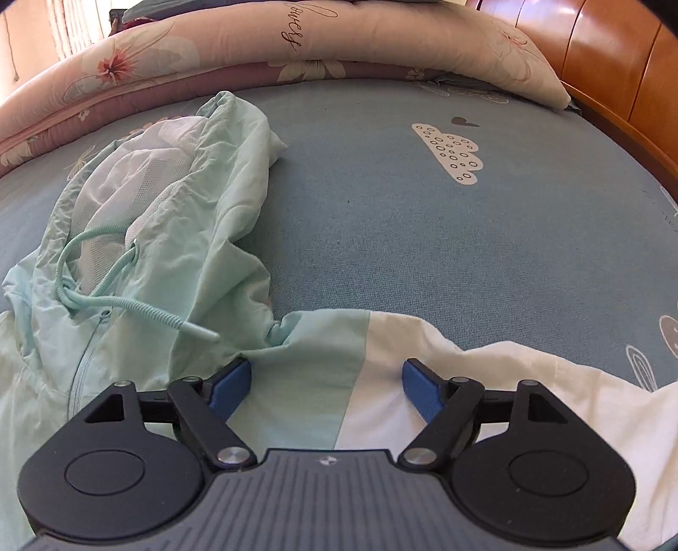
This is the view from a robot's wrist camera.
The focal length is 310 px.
Operator: Next: depth of the spot at (442, 315) minus depth of the spot at (370, 393). A rough figure will do.
Robot: Around 0.04 m
Operator: Depth reading at the spot at (160, 139)? A rough figure will do.
Robot: Around 0.23 m
Operator: Along the viewing direction, how far away is the spot at (101, 92)? A rough figure will do.
Robot: Around 0.40 m
